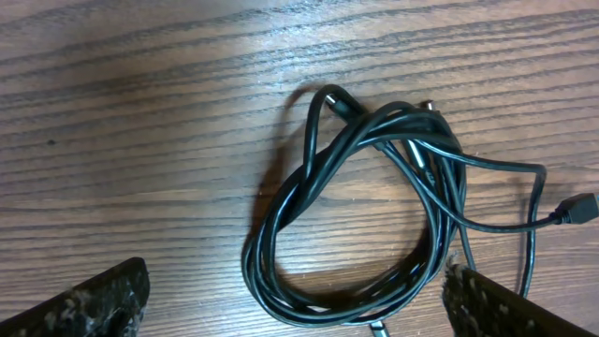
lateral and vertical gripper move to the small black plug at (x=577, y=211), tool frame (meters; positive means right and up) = [+0.176, -0.036]
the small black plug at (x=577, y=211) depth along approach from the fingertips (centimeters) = 8.9
